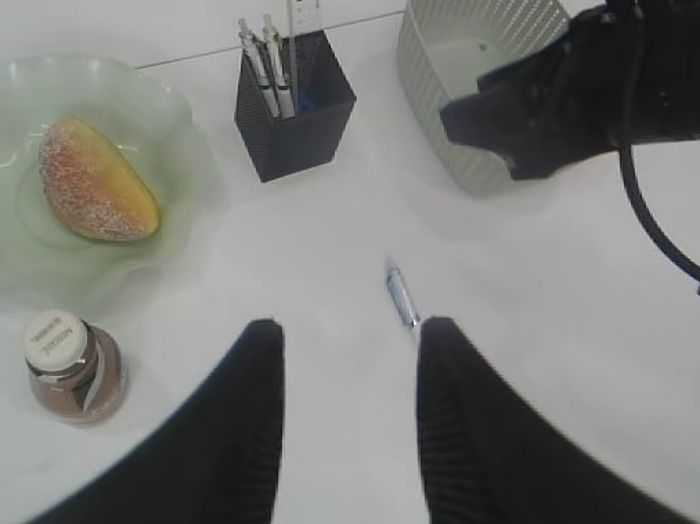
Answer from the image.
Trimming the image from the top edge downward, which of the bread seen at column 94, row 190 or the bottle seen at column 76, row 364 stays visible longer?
The bottle
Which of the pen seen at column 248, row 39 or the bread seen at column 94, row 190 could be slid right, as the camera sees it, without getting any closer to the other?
The pen
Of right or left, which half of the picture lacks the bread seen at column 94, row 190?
Right
